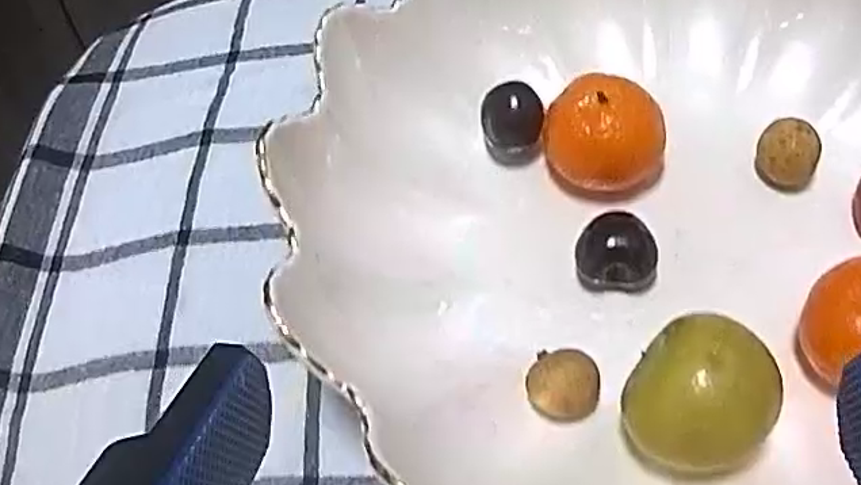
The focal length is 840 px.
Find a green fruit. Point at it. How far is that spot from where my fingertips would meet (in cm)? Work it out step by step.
Where the fingertips would meet: pixel (551, 351), depth ≈ 13.1 cm
Green fruit: pixel (701, 394), depth ≈ 22.3 cm
Ahead = object depth - fingertip depth = 22.3 - 13.1 = 9.2 cm
Right of the fingertips ≈ 4.2 cm
Down from the fingertips ≈ 3.8 cm
Distance = √(ahead² + right² + down²) = √(9.2² + 4.2² + 3.8²) = 10.8 cm
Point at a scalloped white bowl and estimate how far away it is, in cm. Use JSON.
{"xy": [424, 278], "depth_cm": 29.2}
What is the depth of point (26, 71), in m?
0.682
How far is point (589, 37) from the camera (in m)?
0.362
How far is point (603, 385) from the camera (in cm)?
27.0
